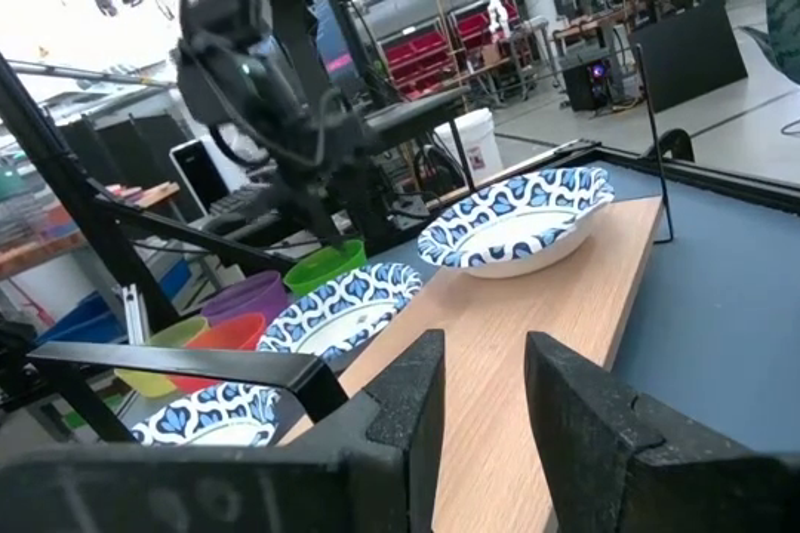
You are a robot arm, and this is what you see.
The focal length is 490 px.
Measured along the approach axis, the fingertips are short of the white bowl @ (519, 224) by 0.403 metres.
Relative to the jaws, the side-to-side position of the white bowl @ (519, 224) is 0.072 metres right.
